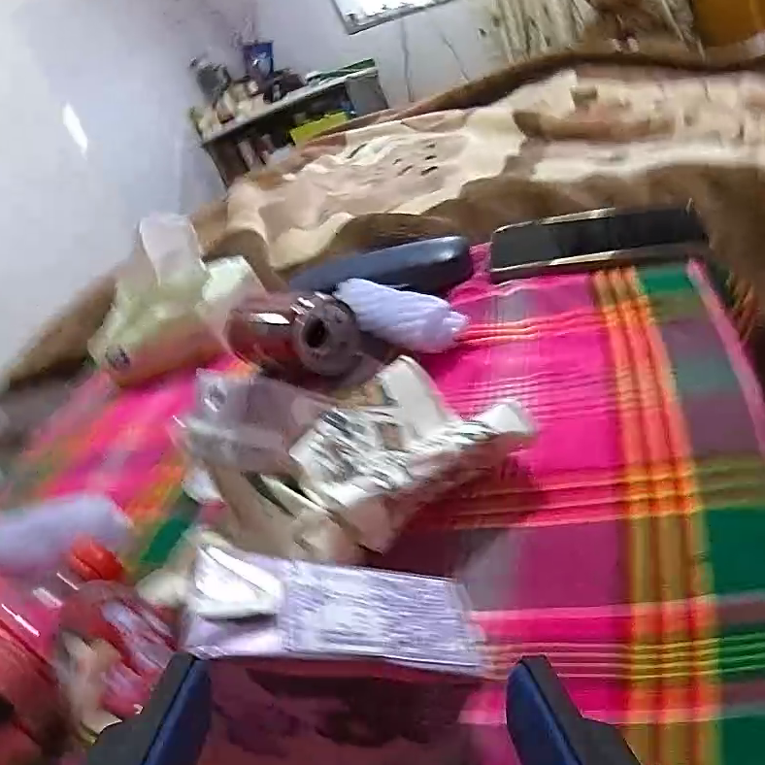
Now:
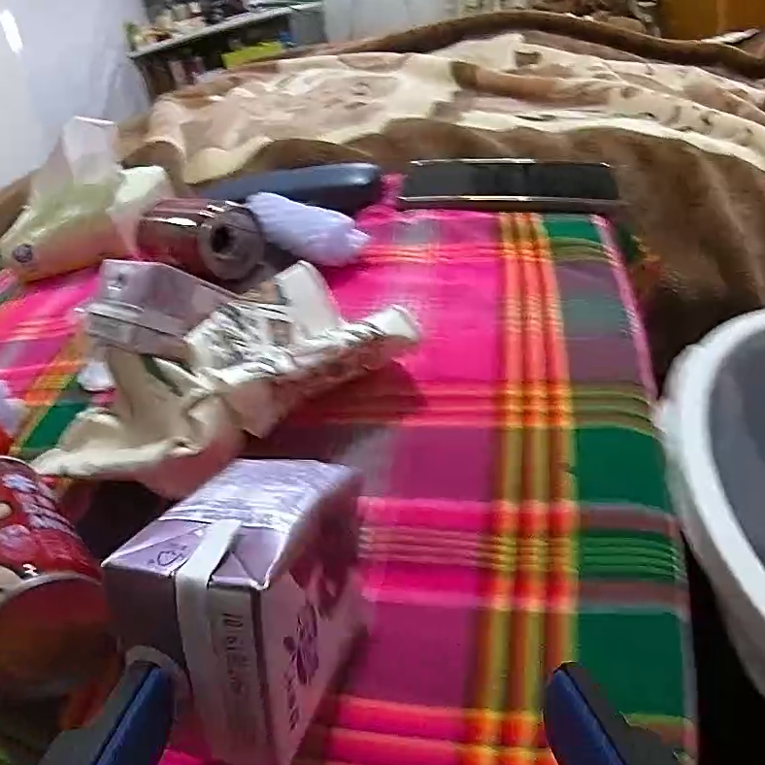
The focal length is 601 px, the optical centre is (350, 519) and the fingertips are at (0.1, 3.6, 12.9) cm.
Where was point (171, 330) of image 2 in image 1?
[274, 446]
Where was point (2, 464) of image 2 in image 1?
[107, 600]
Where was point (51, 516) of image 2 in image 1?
[164, 653]
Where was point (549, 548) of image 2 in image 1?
[686, 651]
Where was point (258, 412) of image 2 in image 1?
[376, 528]
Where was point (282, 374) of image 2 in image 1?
[397, 488]
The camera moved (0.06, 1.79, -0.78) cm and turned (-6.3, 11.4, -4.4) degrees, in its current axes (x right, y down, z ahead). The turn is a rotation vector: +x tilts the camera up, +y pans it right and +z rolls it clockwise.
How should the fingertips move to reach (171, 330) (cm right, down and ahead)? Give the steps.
Same point in image 1: (274, 446)
Lens distortion: too large to triangulate
Estimated depth ≈ 21.8 cm
Right of the camera ≈ -7.0 cm
Down from the camera ≈ -7.4 cm
Offset = (right, down, depth) - fingertips = (-7.0, -7.4, 21.8) - (0.1, 3.6, 12.9) = (-7.1, -11.0, 8.9) cm
Would the fingertips close on that exact spot? no
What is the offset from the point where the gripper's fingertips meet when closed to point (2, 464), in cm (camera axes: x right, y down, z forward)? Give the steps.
Same point in image 1: (107, 600)
Lens distortion: too large to triangulate
Estimated depth ≈ 18.7 cm
Right of the camera ≈ -12.4 cm
Down from the camera ≈ -2.0 cm
Offset = (right, down, depth) - fingertips = (-12.4, -2.0, 18.7) - (0.1, 3.6, 12.9) = (-12.5, -5.6, 5.8) cm
Would the fingertips close on that exact spot? no
